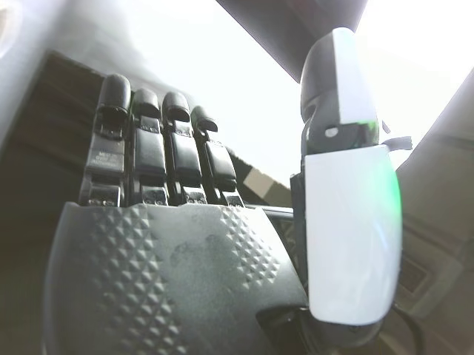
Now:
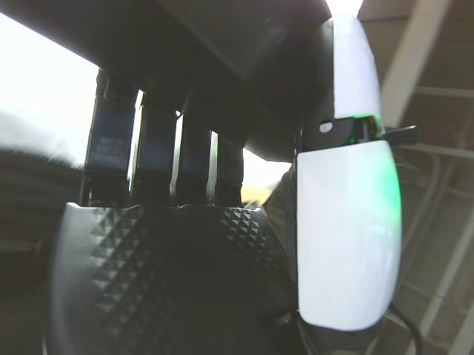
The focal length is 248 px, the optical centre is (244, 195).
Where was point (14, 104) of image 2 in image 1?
[201, 95]
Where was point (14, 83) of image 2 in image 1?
[207, 82]
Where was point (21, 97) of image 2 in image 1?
[207, 92]
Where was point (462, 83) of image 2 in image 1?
out of view
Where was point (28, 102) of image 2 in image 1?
[209, 96]
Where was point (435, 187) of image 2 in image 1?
out of view
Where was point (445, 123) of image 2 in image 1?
out of view
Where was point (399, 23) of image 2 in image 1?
out of view
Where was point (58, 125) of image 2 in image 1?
[219, 114]
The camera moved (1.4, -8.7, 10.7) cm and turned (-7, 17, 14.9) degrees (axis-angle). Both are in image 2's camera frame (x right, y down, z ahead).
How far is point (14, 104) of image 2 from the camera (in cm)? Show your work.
Same point in image 1: (201, 95)
Lens distortion: too large to triangulate
Depth ≈ 28.2 cm
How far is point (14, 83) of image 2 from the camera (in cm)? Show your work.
Same point in image 1: (207, 82)
Lens distortion: too large to triangulate
Depth ≈ 26.9 cm
